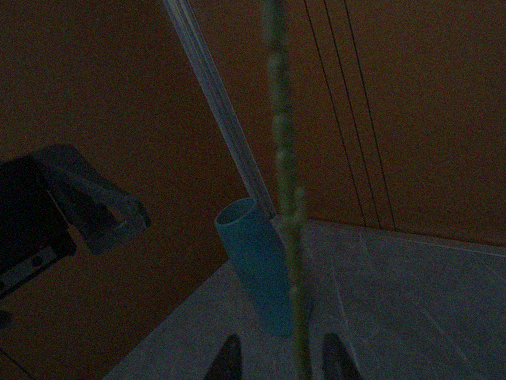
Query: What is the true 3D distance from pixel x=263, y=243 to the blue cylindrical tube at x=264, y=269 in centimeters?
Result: 3.7
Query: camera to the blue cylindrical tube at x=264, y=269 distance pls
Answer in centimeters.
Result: 39.7
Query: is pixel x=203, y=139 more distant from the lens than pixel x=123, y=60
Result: yep
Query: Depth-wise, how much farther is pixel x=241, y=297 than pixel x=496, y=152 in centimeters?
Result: 21.1
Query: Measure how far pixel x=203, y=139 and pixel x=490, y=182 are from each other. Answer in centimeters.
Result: 64.1
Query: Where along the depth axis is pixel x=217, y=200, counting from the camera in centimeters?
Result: 78.4
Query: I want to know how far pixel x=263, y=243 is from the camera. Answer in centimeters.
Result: 39.2
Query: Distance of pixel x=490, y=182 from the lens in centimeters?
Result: 38.3
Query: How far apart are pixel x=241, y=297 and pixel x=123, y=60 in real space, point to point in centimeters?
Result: 55.7
